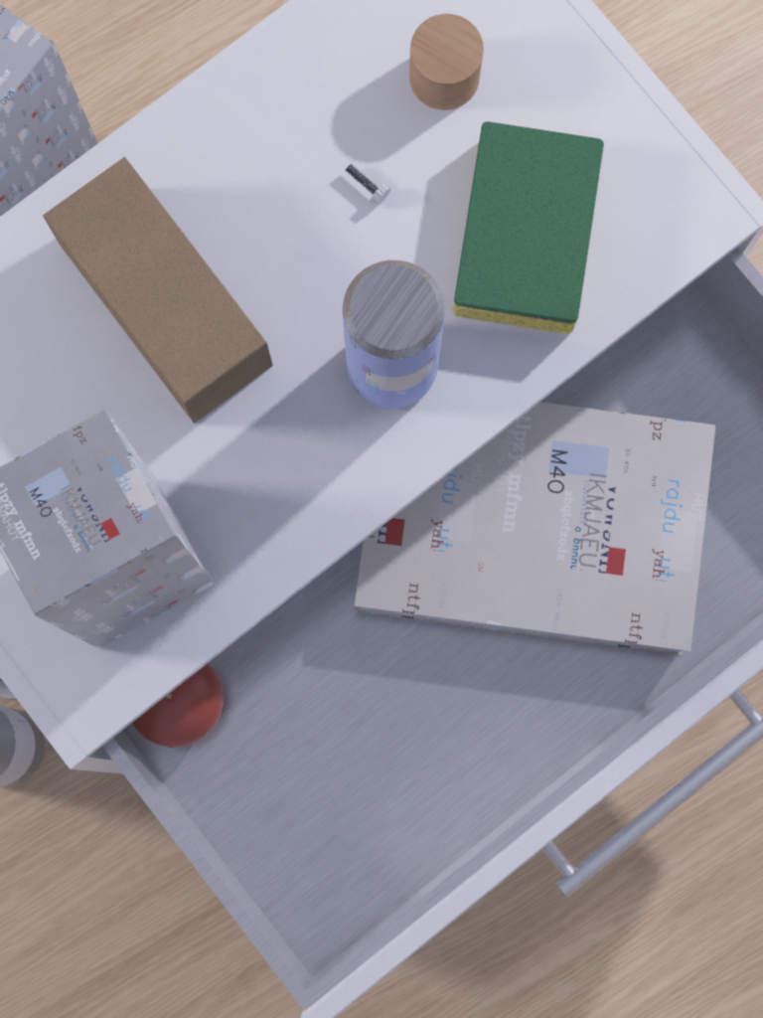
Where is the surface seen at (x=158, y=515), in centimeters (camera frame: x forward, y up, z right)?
(89.1, -0.3, -10.5)

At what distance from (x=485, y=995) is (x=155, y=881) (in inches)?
10.31

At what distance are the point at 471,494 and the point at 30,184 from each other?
419 mm

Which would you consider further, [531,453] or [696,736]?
[696,736]

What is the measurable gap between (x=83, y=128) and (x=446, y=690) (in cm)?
50.4

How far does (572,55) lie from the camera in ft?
3.736

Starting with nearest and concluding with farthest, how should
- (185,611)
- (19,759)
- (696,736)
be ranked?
(185,611) < (19,759) < (696,736)

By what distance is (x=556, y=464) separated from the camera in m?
1.184

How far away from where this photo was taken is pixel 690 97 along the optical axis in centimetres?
152.2

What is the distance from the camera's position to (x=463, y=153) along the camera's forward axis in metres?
1.129

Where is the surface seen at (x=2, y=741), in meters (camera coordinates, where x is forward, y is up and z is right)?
(1.300, -0.159, -0.260)

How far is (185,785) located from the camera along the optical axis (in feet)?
3.902

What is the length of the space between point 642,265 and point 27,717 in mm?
601

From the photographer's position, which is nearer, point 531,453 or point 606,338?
point 606,338

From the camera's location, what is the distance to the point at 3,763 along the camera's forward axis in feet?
4.285

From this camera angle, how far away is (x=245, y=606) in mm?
1089

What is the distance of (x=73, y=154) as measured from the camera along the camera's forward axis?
139.6 cm
